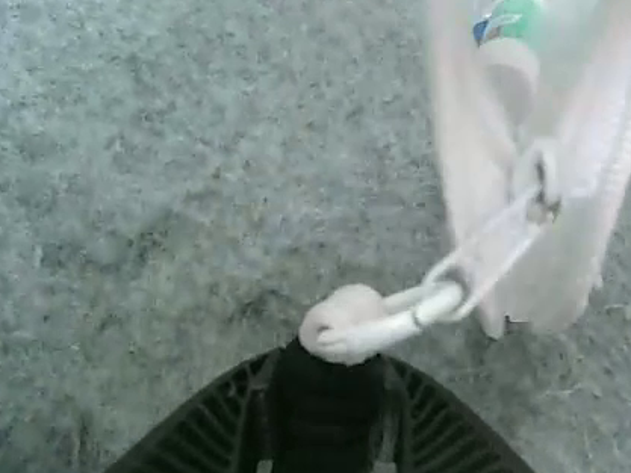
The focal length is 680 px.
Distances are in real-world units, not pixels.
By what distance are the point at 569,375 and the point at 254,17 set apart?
0.20 meters

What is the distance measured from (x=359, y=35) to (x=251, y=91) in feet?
0.25

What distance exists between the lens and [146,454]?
0.10 meters

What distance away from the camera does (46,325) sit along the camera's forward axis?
0.20 m

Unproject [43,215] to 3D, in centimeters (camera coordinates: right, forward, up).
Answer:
(-8.4, 21.9, 0.7)

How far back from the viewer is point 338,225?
0.26 metres

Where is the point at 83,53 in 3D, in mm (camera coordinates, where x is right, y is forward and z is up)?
(-85, 261, 68)

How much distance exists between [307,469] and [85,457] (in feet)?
0.31

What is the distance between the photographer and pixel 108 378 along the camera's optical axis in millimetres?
204

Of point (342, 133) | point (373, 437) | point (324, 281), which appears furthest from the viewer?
point (342, 133)

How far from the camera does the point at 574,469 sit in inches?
9.79

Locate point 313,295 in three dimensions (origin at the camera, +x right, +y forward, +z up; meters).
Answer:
(0.000, 0.242, -0.021)

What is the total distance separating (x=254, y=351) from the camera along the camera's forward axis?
0.22m

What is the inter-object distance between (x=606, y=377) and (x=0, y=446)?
224 mm

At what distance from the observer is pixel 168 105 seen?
0.864 ft

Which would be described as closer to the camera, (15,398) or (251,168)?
(15,398)

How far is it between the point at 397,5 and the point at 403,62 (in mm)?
42

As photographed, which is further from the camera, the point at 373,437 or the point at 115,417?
the point at 115,417

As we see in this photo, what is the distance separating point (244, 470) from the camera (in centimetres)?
10.5

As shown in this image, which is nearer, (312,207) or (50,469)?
(50,469)

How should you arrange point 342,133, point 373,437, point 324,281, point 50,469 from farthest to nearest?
point 342,133 → point 324,281 → point 50,469 → point 373,437

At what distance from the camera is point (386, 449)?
123mm

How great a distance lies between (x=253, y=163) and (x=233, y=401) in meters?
0.16
